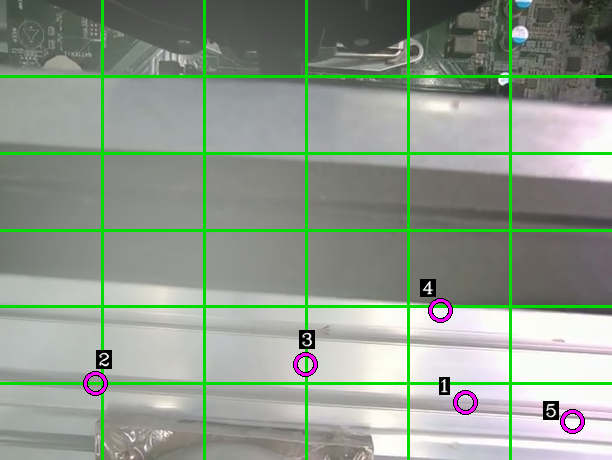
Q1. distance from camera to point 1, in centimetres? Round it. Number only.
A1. 22

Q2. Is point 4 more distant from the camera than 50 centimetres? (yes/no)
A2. no

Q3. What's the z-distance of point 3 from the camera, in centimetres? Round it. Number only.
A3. 22

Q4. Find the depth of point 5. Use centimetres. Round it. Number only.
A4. 22

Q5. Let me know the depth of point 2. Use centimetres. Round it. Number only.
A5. 22

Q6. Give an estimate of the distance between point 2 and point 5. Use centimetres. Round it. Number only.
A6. 28

